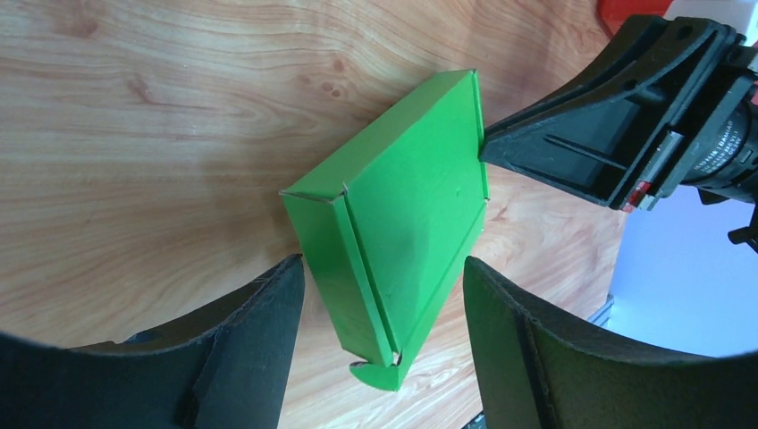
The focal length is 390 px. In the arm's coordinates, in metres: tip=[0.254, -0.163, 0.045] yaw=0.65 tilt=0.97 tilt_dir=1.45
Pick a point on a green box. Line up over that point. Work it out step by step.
Green box: pixel (388, 205)
Going straight down, the gripper lands at: (382, 263)
Offset right in the picture ≈ 0.000 m
Offset up in the picture ≈ 0.024 m
Picture right, in the arm's axes = (cos(yaw), sin(yaw)) = (cos(0.65), sin(0.65)) = (0.796, 0.605)
Picture up, in the arm's axes = (-sin(yaw), cos(yaw)) = (-0.605, 0.796)
Move = offset right × picture right + offset up × picture up = 0.000 × (0.796, 0.605) + 0.024 × (-0.605, 0.796) = (-0.015, 0.019) m
Target = tip + move = (0.254, -0.163) + (-0.015, 0.019) = (0.239, -0.144) m
Length of the move = √((-0.015)² + 0.019²) = 0.024 m
Lined up already (within 0.02 m)? 0.024 ≥ 0.02, so no
